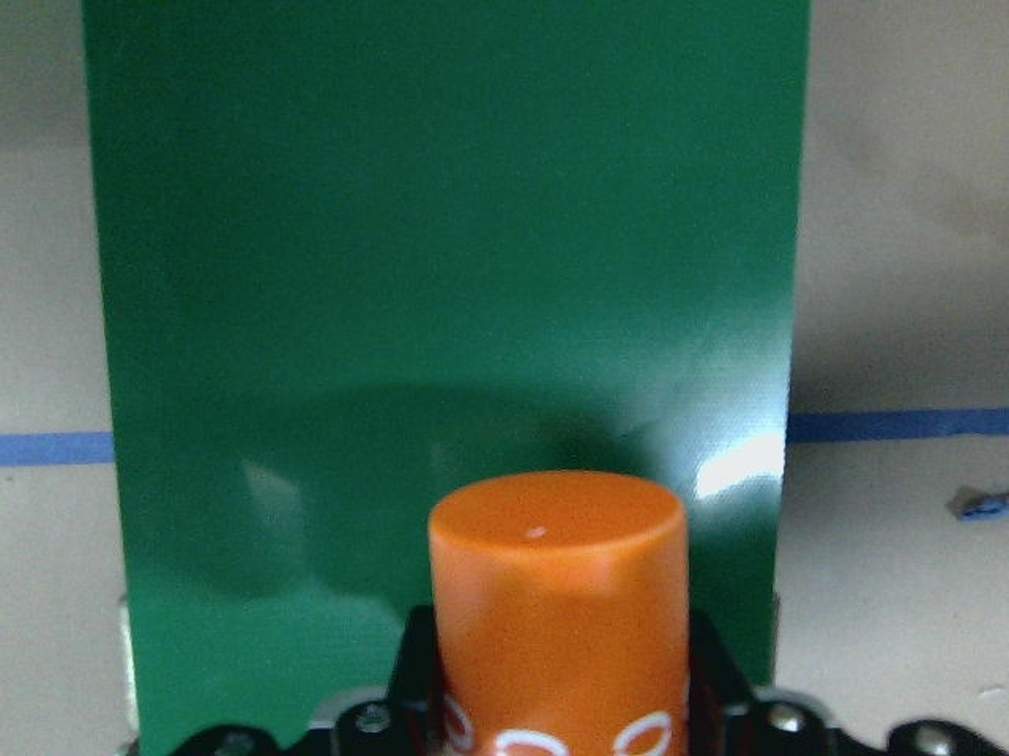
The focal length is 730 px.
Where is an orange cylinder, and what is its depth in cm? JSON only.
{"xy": [558, 567], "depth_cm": 11.4}
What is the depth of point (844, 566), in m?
0.256
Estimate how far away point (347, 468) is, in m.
0.161
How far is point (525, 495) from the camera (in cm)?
14.2
